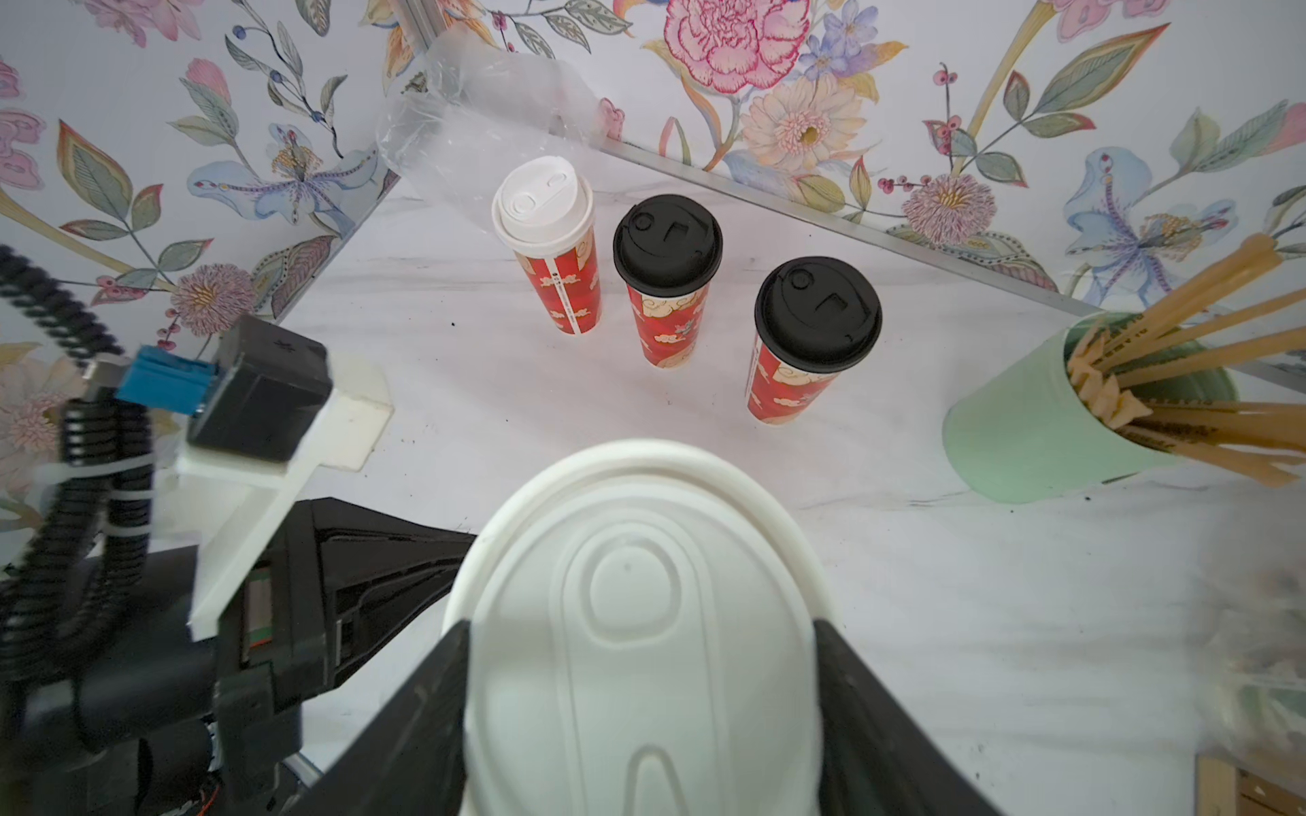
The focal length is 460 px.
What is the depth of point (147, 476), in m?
0.13
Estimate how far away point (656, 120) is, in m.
0.62
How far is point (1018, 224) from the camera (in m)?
0.51
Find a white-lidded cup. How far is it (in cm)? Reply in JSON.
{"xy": [541, 211], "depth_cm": 37.1}
